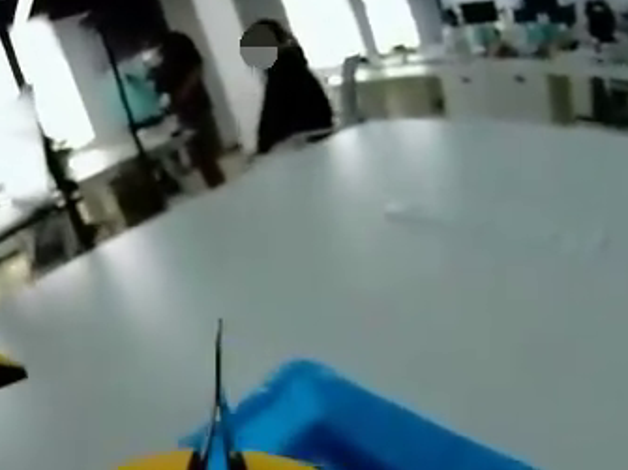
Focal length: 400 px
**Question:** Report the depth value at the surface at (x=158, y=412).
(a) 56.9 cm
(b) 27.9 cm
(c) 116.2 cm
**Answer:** (b)

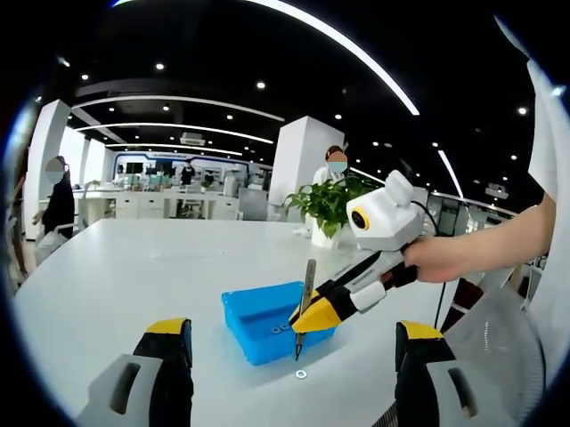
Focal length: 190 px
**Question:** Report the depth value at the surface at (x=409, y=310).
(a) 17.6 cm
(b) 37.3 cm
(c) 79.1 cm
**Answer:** (b)

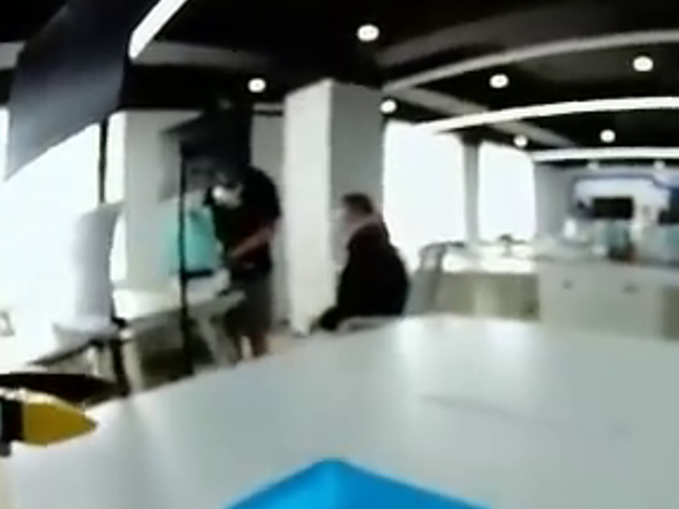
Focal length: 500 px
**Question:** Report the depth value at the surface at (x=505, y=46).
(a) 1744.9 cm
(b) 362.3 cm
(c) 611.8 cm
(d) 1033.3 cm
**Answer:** (b)

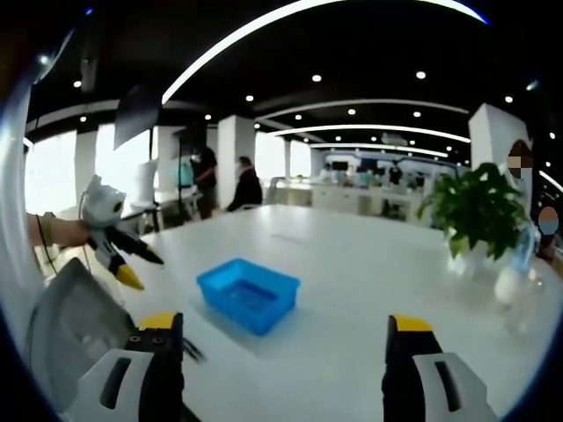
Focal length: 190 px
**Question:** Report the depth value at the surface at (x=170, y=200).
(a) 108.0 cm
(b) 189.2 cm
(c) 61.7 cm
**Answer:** (b)

